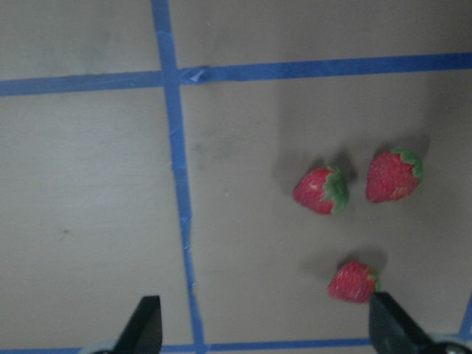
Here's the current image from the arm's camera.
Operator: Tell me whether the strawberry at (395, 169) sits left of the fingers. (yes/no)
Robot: No
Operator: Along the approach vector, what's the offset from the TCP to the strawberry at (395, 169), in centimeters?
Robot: About 5.6 cm
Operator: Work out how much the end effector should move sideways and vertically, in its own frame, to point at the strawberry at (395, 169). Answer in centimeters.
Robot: 8.4 cm right, 5.7 cm up
